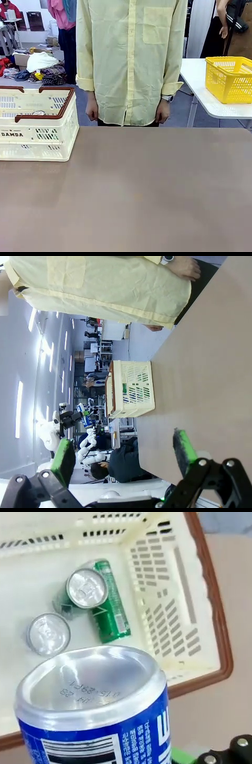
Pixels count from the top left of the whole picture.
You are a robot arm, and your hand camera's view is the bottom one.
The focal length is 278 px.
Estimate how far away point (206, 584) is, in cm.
30.4
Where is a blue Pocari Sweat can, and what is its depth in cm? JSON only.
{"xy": [98, 752], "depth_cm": 8.6}
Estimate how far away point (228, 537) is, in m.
0.571
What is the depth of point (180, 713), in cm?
51.8
